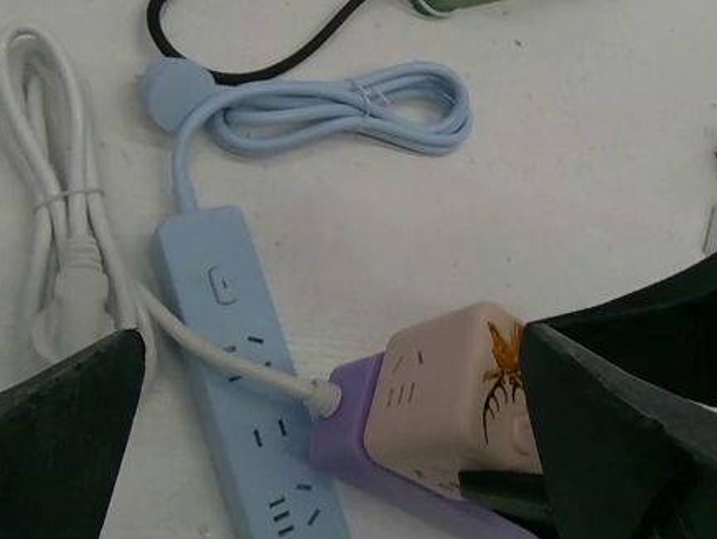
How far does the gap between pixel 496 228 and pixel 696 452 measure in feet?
1.17

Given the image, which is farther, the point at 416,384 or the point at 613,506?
the point at 416,384

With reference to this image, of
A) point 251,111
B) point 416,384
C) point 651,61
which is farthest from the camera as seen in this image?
point 651,61

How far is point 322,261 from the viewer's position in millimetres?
360

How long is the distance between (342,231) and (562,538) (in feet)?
0.86

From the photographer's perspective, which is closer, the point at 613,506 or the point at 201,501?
the point at 613,506

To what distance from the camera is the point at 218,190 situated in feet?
1.12

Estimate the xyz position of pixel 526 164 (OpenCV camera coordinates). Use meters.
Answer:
(0.121, -0.076, 0.457)

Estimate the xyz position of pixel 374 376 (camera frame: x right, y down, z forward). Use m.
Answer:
(0.007, 0.043, 0.263)

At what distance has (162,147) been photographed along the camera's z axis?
1.087 ft

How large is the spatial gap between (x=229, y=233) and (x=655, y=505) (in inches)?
9.80

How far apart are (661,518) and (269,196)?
29.4 centimetres

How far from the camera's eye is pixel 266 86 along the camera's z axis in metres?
0.33

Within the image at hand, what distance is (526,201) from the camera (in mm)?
448

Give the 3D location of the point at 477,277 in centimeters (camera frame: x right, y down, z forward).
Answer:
(7.6, 0.5, 41.0)

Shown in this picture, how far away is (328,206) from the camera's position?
0.37m

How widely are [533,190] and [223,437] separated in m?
0.28

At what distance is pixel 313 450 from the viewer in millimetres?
285

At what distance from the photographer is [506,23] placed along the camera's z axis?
48.7 centimetres

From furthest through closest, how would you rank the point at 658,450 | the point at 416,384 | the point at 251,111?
the point at 251,111
the point at 416,384
the point at 658,450

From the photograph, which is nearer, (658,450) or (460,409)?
(658,450)

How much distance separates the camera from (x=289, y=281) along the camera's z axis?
347 millimetres

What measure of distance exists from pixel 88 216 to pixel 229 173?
0.08 m
